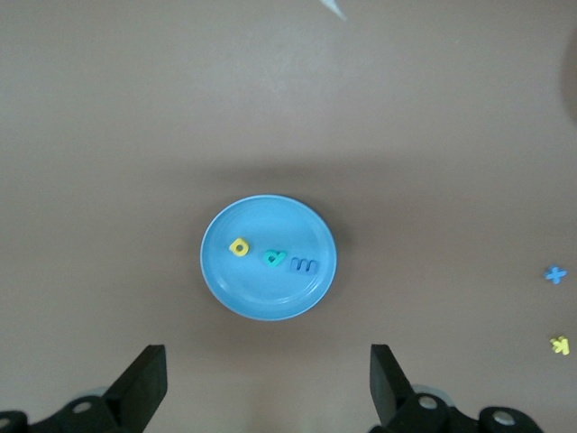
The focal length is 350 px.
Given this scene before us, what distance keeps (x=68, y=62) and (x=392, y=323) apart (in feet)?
1.975

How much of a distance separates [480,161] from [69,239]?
0.614 metres

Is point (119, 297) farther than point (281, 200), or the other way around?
point (119, 297)

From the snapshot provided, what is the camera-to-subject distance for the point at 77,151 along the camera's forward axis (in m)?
0.486

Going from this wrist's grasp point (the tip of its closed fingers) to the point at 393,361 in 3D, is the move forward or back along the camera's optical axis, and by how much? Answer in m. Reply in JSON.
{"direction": "back", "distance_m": 0.033}

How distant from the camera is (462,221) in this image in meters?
0.519

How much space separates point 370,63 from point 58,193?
474mm

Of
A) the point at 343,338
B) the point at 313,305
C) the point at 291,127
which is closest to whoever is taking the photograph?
the point at 291,127

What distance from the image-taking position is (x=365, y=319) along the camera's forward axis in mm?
566

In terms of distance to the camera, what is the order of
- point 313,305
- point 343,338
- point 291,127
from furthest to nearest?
point 343,338, point 313,305, point 291,127

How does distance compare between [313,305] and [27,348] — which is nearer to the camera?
[313,305]

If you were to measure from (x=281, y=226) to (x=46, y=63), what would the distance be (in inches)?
14.91

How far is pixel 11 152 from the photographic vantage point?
48.6 centimetres

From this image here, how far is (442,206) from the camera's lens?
1.680 ft

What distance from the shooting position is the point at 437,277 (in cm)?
54.5

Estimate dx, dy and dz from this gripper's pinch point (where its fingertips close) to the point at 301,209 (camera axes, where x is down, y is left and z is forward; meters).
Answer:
(-0.078, -0.025, 0.333)

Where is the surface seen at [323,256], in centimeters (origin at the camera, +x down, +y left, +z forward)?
(5.4, -4.8, 52.4)

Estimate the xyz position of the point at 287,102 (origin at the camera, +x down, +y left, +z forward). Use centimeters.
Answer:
(-15.9, 0.6, 47.0)

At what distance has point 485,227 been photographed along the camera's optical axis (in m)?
0.522

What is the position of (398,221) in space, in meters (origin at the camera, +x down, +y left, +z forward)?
(0.001, -0.160, 0.518)

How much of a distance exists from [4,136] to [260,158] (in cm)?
35.4

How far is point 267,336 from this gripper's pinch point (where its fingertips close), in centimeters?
43.2

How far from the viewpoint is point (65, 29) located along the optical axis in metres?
0.441

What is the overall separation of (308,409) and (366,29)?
613 mm

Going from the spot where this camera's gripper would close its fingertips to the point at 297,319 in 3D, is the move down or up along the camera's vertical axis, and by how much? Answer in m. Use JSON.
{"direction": "down", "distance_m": 0.098}

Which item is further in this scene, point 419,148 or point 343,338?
point 343,338

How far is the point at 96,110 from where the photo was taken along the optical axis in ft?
1.543
